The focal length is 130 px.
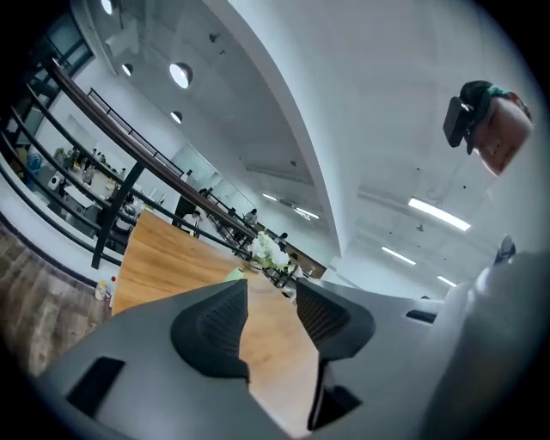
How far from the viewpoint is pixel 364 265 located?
4.37m

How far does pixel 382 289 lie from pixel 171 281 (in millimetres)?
6077

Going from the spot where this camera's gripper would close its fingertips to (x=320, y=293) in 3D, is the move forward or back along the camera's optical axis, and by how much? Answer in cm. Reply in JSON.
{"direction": "back", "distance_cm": 4.2}

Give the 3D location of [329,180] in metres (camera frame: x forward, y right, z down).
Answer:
(1.877, 0.858, -0.575)

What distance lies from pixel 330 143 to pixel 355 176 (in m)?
1.60

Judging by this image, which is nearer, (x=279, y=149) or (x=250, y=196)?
(x=279, y=149)

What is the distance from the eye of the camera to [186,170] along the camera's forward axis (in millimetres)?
4672

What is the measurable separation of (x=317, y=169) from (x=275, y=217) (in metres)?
4.42

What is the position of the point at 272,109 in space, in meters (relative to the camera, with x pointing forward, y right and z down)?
(2.290, -0.023, -2.310)

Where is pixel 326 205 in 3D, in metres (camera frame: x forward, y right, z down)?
(2.317, 0.971, -0.229)

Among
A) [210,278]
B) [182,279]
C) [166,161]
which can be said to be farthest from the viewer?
[166,161]

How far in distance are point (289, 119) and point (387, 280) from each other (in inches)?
234.15

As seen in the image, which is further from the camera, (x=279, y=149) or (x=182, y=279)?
(x=279, y=149)

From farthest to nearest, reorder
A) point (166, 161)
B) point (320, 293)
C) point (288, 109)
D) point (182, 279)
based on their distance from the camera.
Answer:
point (166, 161) > point (288, 109) > point (182, 279) > point (320, 293)

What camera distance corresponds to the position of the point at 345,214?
3069mm

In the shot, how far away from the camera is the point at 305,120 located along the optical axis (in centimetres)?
112.0

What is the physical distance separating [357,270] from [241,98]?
664.1 centimetres

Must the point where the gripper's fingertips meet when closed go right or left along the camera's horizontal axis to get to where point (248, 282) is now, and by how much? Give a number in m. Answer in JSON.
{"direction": "left", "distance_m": 0.161}

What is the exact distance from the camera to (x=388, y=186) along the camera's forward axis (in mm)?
2568

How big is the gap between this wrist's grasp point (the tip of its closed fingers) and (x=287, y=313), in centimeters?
74.8

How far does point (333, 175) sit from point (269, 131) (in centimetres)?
212.6

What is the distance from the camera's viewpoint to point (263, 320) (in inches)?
17.76

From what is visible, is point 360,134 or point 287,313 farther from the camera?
point 360,134

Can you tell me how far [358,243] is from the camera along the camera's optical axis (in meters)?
4.80

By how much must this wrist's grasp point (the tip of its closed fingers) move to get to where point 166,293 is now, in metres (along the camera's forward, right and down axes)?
(0.150, -0.297, 0.149)

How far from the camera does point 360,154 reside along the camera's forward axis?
7.880ft

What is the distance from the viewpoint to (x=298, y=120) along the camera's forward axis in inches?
44.31
